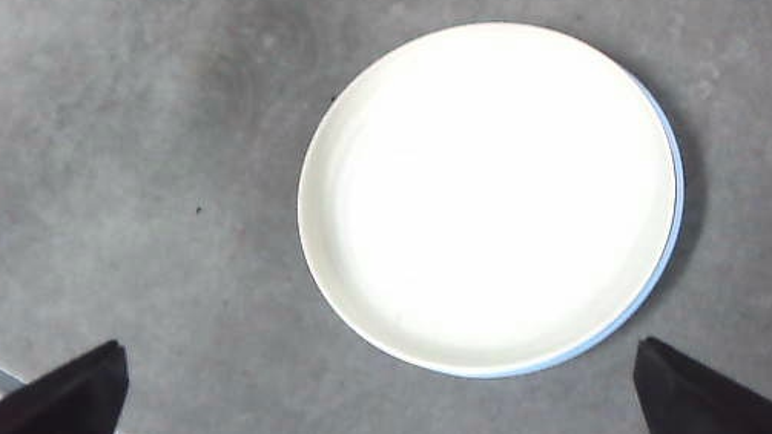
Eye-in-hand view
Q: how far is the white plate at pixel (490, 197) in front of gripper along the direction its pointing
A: 265 mm
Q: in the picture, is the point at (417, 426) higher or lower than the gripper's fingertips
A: Lower
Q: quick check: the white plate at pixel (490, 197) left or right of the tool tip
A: Right
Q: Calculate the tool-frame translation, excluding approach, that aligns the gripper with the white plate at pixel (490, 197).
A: Right 62 mm / down 72 mm
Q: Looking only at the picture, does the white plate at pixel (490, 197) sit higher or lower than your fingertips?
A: Higher
